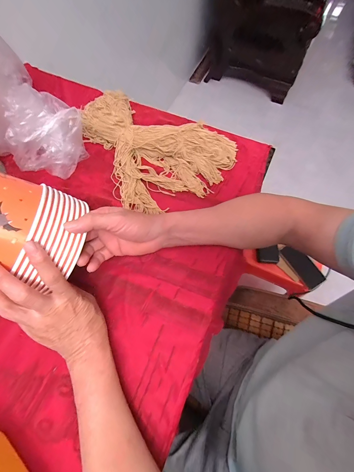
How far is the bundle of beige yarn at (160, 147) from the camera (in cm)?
51.4
